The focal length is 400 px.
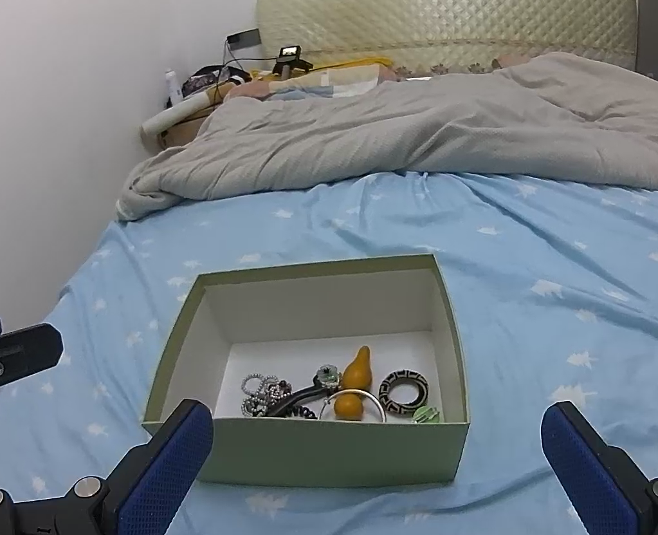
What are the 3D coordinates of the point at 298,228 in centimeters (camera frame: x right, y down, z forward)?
(-4.9, -6.2, 63.5)

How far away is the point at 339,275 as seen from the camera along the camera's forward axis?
0.374 meters

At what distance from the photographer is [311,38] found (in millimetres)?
1528

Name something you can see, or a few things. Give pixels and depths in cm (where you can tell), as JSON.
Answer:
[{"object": "orange gourd charm", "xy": [354, 385], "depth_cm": 36.1}, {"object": "open pale-green box", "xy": [338, 456], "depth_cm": 25.9}, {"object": "black-patterned bangle", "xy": [404, 391]}]

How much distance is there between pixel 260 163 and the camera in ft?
2.458

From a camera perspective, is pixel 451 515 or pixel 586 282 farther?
pixel 586 282

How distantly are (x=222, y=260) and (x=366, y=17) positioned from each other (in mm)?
1385

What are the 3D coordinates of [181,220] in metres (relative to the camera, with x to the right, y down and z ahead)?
(-0.296, -0.095, 0.752)

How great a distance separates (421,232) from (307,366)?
271 mm

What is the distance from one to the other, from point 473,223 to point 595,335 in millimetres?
260

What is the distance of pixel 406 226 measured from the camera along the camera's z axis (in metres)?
0.582

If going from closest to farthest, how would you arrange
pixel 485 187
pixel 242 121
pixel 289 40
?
pixel 485 187
pixel 242 121
pixel 289 40

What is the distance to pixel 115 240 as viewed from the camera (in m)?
0.742

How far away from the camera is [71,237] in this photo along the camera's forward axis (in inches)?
44.18

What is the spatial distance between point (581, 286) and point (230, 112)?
1083 mm

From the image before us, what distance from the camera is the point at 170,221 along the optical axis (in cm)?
76.2

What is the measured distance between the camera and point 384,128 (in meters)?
0.721

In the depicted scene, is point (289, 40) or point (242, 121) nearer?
point (242, 121)
